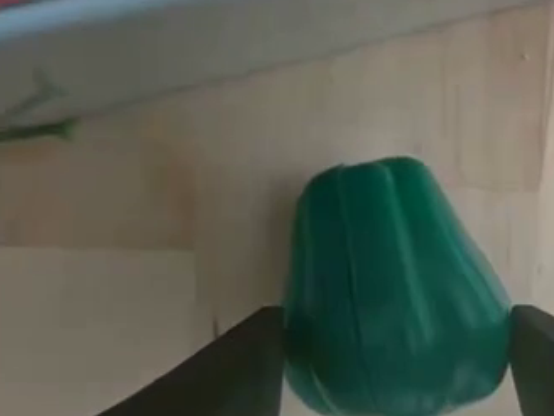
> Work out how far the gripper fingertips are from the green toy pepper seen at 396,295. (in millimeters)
14 mm
